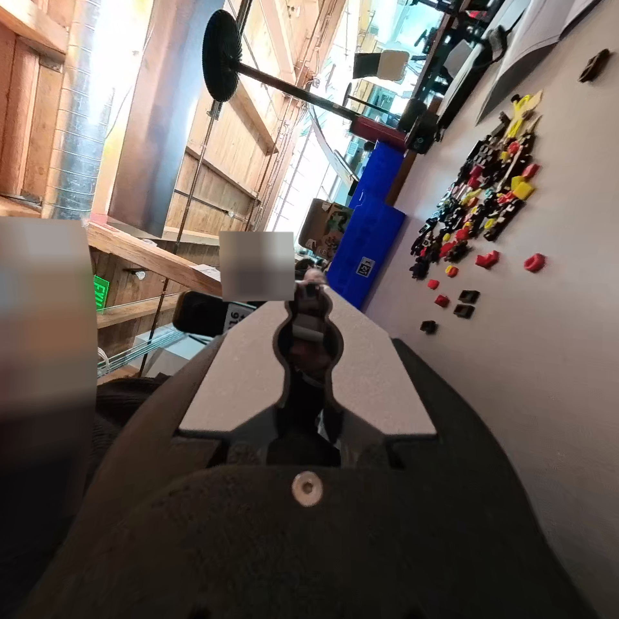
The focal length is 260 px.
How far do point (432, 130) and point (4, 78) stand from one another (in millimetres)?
2973

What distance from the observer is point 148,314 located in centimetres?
406.7

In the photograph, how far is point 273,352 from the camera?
87 millimetres

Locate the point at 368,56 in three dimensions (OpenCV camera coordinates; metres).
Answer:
(0.516, -2.193, 2.255)

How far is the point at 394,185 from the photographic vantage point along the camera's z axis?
32.56 inches

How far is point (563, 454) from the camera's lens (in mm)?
86

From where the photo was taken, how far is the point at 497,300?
0.149m

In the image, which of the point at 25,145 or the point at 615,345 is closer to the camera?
the point at 615,345

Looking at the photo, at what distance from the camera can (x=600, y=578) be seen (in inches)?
2.61

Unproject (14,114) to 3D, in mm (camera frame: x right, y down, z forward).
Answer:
(-2189, -1448, 1930)

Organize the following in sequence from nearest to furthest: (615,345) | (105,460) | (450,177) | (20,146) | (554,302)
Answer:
(105,460)
(615,345)
(554,302)
(450,177)
(20,146)

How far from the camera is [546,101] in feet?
0.627

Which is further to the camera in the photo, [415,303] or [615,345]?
[415,303]

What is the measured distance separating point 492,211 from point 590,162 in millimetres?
64

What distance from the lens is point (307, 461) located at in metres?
0.302

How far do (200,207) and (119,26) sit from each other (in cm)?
314.3

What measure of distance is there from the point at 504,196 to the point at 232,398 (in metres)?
0.219
